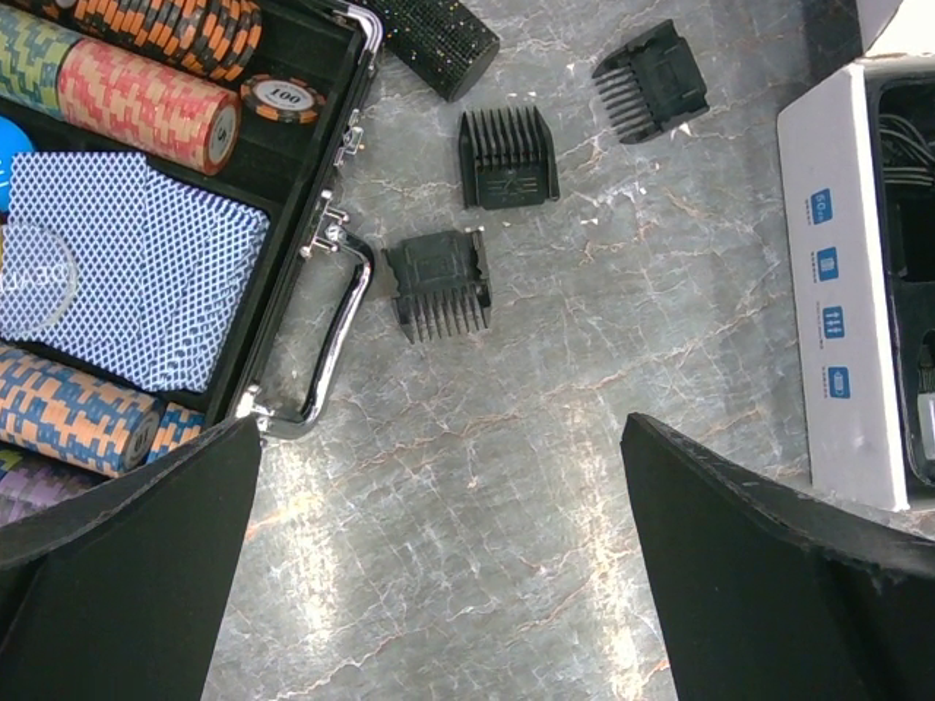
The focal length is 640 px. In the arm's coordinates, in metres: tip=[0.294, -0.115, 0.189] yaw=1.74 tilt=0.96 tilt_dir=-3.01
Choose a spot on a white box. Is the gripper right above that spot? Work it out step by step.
White box: pixel (931, 37)
Spot straight below the gripper: (421, 414)
Offset right in the picture ≈ 0.232 m
Offset up in the picture ≈ 0.173 m
Picture right, in the arm's axes = (cos(yaw), sin(yaw)) = (cos(1.74), sin(1.74)) = (-0.168, 0.986)
Picture up, in the arm's axes = (-sin(yaw), cos(yaw)) = (-0.986, -0.168)
Move = offset right × picture right + offset up × picture up = 0.232 × (-0.168, 0.986) + 0.173 × (-0.986, -0.168) = (-0.210, 0.200) m
New position = tip + move = (0.294, -0.115) + (-0.210, 0.200) = (0.084, 0.085) m
Length of the move = √((-0.210)² + 0.200²) = 0.290 m
Lined up (within 0.02 m)? 0.290 ≥ 0.02, so no
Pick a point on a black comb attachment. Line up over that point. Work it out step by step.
Black comb attachment: pixel (650, 83)
Spot straight below the gripper: (421, 414)
Offset right in the picture ≈ 0.120 m
Offset up in the picture ≈ 0.173 m
Picture right, in the arm's axes = (cos(yaw), sin(yaw)) = (cos(1.74), sin(1.74)) = (-0.168, 0.986)
Picture up, in the arm's axes = (-sin(yaw), cos(yaw)) = (-0.986, -0.168)
Move = offset right × picture right + offset up × picture up = 0.120 × (-0.168, 0.986) + 0.173 × (-0.986, -0.168) = (-0.191, 0.089) m
New position = tip + move = (0.294, -0.115) + (-0.191, 0.089) = (0.103, -0.026) m
Length of the move = √((-0.191)² + 0.089²) = 0.211 m
Lined up already (within 0.02 m)? 0.211 ≥ 0.02, so no
